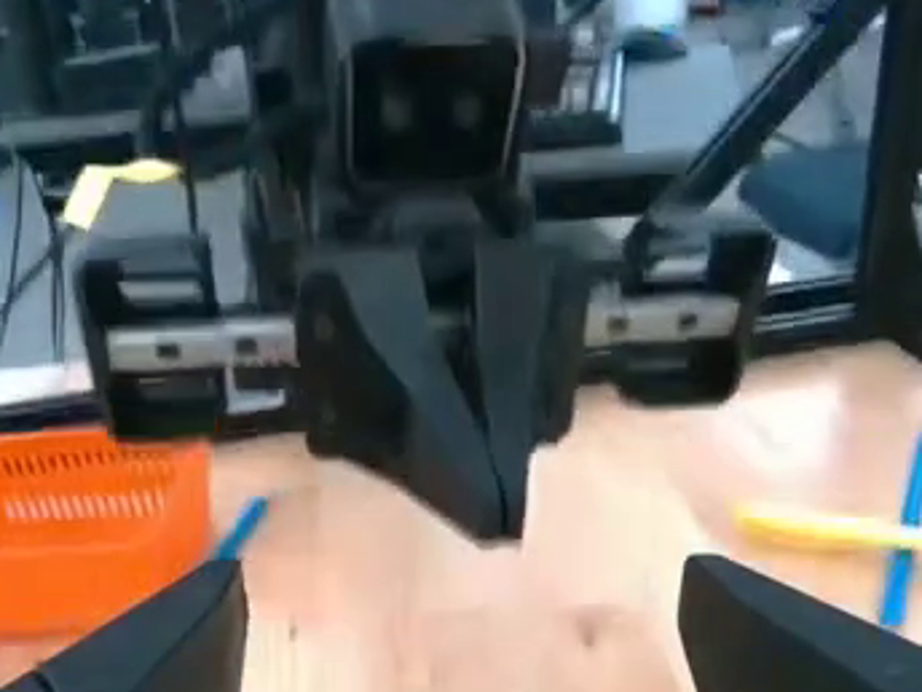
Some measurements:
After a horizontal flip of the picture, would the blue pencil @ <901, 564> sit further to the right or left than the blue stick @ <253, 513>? left
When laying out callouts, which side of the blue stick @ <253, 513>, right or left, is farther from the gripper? left
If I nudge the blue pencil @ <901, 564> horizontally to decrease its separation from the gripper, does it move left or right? left
